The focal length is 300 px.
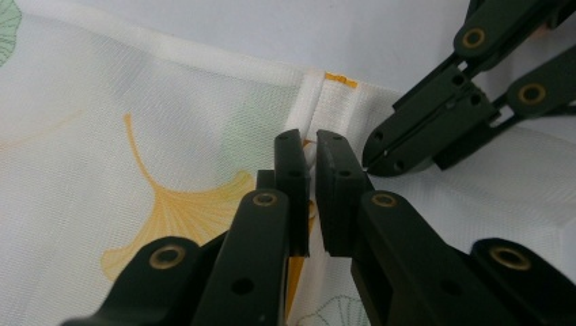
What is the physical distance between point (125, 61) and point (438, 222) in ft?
0.46

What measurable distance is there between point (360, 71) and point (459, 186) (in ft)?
0.20

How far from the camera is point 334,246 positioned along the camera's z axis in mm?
70

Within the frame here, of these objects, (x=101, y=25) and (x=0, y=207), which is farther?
(x=101, y=25)

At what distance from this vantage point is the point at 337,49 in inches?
5.09

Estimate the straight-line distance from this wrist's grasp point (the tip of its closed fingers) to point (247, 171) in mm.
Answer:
22

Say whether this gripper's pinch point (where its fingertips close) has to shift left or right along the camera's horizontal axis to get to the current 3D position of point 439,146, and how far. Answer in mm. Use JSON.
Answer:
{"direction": "right", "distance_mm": 41}

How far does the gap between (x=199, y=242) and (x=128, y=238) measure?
25 millimetres

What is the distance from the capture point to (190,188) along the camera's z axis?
10.8 centimetres

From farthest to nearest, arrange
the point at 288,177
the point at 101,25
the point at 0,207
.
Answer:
1. the point at 101,25
2. the point at 0,207
3. the point at 288,177

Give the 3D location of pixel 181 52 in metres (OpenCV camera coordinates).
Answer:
(-0.045, -0.047, 0.124)

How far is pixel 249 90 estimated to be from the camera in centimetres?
12.1

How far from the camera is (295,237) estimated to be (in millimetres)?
69

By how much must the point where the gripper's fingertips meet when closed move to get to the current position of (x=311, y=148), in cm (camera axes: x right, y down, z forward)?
(0.3, 0.0, -0.5)

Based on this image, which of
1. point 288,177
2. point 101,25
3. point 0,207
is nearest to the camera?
point 288,177

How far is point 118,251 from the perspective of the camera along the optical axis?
0.10 m

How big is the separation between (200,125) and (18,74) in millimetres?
76

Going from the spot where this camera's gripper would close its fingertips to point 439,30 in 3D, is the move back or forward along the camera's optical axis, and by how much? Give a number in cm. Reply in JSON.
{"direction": "forward", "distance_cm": 2.7}

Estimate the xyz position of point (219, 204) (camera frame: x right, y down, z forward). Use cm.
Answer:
(-2.5, 1.5, 10.7)

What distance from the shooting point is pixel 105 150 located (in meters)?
0.11

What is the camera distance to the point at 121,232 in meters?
0.10

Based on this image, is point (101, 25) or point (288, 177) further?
point (101, 25)

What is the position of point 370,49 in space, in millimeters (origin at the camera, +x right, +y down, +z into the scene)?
(36, -50, 130)

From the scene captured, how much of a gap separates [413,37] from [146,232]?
13.8 cm

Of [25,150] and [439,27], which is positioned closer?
[25,150]

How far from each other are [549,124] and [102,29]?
0.19 meters

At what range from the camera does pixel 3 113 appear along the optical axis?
112 millimetres
